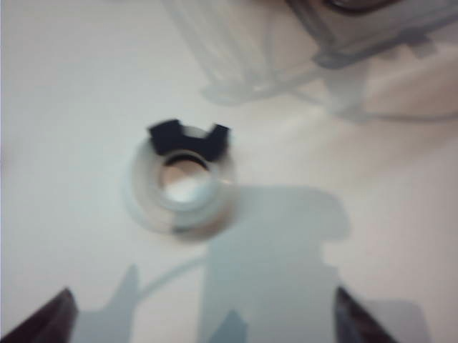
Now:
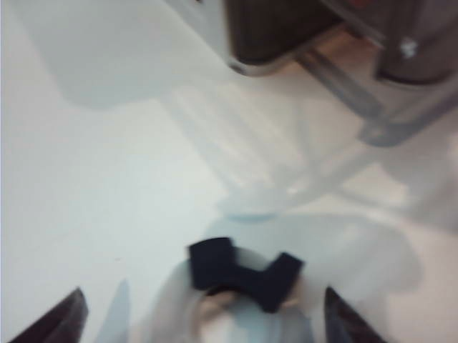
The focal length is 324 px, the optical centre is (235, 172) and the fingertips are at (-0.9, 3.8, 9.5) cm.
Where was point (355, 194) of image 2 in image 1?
[304, 94]
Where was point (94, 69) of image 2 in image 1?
out of view
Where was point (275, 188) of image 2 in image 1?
[245, 84]
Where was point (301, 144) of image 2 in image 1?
[269, 56]
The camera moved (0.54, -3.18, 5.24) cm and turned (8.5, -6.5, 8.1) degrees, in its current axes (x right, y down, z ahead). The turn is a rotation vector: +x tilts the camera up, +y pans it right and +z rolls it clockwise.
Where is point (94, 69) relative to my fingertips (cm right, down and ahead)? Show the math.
In image 1: out of view, so can't triangulate
Depth ≈ 18.9 cm
Right of the camera = (x − centre x) × depth / focal length = (94 − 235) × 18.9 / 324 = -8.2 cm
Down from the camera = (y − centre y) × depth / focal length = (69 − 172) × 18.9 / 324 = -6.0 cm
Offset = (right, down, depth) − fingertips = (-8.2, -6.0, 18.9) − (-0.9, 3.8, 9.5) = (-7.3, -9.8, 9.4) cm
Between the fingers? no
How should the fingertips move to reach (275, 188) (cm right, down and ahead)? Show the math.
In image 1: (245, 84)
Lens distortion: small
Without the rotation = (245, 84) rotated by (-8.5, 6.5, -8.1) degrees = (272, 130)
Disparity in y = 130 − 188 = -58 px
Pixels from centre = 130 − 172 = -42 px
Depth = (focal length × move down − pixels from centre × move ahead) / disparity = (324 × (-3.18) − (-42) × 5.24) / (-58) = (-1030.32 − (-220.08)) / (-58) = -810.24 / (-58) = 14.0 cm
Right of the camera = (x − centre x) × depth / focal length = (275 − 235) × 14.0 / 324 = 1.7 cm
Down from the camera = (y − centre y) × depth / focal length = (188 − 172) × 14.0 / 324 = 0.7 cm
Offset = (right, down, depth) − fingertips = (1.7, 0.7, 14.0) − (-0.9, 3.8, 9.5) = (2.6, -3.1, 4.5) cm
Between the fingers? no
